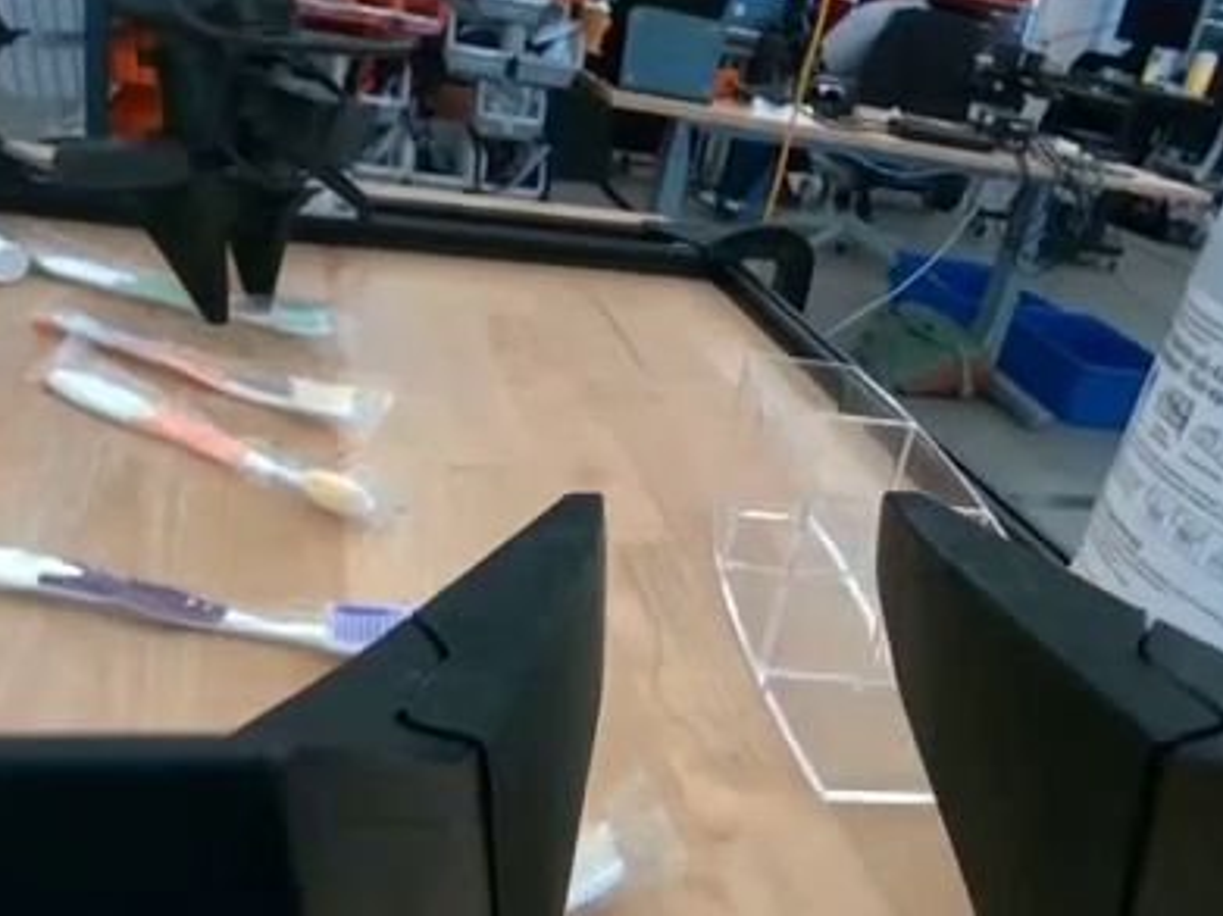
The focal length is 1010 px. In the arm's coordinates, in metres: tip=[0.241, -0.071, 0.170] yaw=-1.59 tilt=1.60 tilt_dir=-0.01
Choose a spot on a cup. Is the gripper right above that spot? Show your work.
Cup: at (842, 573)
Going straight down, the gripper lands: below the picture
Offset right in the picture ≈ 0.108 m
Offset up in the picture ≈ 0.292 m
Picture right, in the arm's axes = (cos(yaw), sin(yaw)) = (cos(-1.59), sin(-1.59)) = (-0.019, -1.000)
Picture up, in the arm's axes = (-sin(yaw), cos(yaw)) = (1.000, -0.019)
Move = offset right × picture right + offset up × picture up = 0.108 × (-0.019, -1.000) + 0.292 × (1.000, -0.019) = (0.290, -0.114) m
Goal = tip + move = (0.241, -0.071) + (0.290, -0.114) = (0.531, -0.185) m
Length of the move = √(0.290² + (-0.114)²) = 0.312 m
Lined up (within 0.02 m)? 0.312 ≥ 0.02, so no
